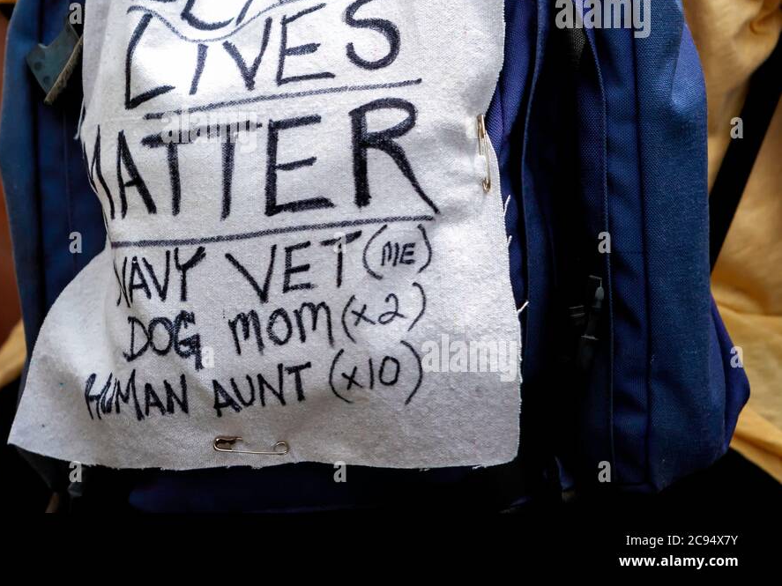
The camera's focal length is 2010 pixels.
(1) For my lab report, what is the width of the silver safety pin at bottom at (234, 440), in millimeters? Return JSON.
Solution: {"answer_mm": 8}
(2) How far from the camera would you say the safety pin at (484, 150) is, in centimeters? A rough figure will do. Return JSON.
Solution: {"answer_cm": 97}
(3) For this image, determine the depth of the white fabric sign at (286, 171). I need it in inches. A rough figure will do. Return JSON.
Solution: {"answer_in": 38}
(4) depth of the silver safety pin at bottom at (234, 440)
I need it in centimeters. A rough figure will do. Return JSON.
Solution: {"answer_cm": 100}
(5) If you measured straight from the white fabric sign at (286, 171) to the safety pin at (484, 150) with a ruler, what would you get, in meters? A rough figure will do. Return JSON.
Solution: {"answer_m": 0.10}
